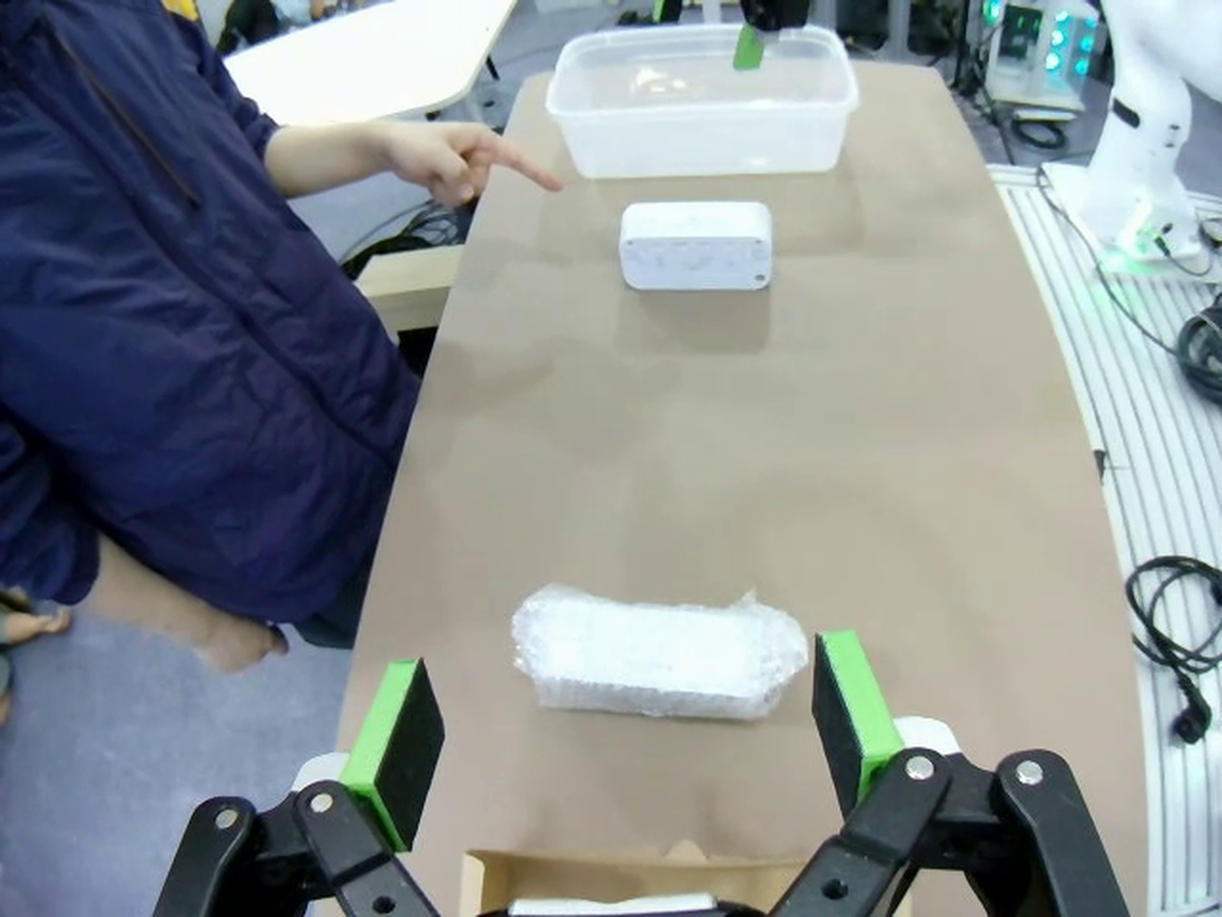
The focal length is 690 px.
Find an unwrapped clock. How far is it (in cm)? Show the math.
Pixel: (697, 247)
Edges: (619, 245), (772, 245)
Span in the image = 772 - 619 = 153 px
Physical span ≈ 13.4 cm
Depth = focal length * physical span / span in the image = 690 * 13.4 / 153 = 60.4 cm
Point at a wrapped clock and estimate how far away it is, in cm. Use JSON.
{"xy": [659, 656], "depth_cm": 39.2}
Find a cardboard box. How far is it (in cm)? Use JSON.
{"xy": [489, 883], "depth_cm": 34.5}
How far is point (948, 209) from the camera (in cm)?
65.1
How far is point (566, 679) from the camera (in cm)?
39.7
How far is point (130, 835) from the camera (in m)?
1.313
